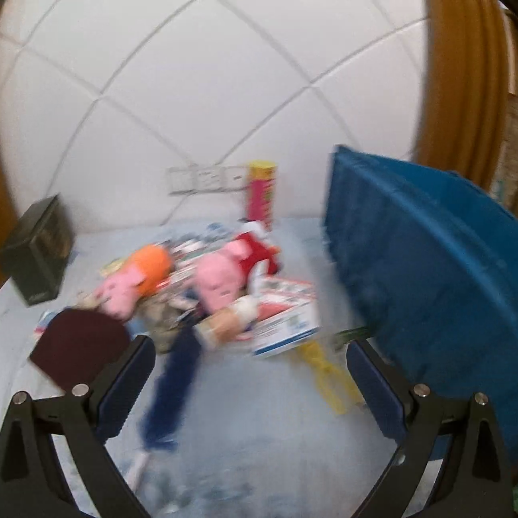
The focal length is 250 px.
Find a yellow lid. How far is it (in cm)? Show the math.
Pixel: (262, 171)
Edge pixels: (249, 169), (275, 169)
Size in pixels = 275 - 249 = 26 px
True size ≈ 6.5 cm
Distance from the camera = focal length × true size / size in pixels = 250 × 6.5 / 26 = 62.5 cm
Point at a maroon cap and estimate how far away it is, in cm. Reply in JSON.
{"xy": [78, 347], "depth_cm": 32.1}
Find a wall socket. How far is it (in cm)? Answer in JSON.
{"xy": [202, 179], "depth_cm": 68.6}
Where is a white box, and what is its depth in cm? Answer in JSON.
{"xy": [285, 319], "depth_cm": 40.8}
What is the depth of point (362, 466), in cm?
25.2
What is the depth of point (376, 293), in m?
0.336
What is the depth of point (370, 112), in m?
0.597
